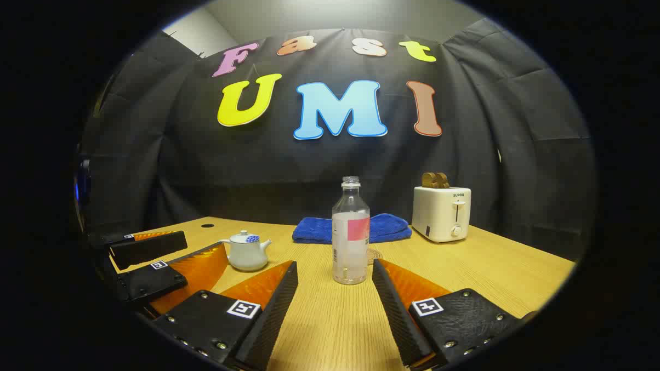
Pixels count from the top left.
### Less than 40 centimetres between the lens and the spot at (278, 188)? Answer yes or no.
no

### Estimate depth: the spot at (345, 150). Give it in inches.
Roughly 24.4 inches from the viewpoint.

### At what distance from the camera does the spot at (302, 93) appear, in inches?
I'd say 24.7 inches.

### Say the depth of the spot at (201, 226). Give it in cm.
The spot at (201, 226) sits about 52.4 centimetres away.

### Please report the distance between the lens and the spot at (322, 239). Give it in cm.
It's about 44.6 centimetres away.

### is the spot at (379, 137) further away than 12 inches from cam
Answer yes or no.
yes

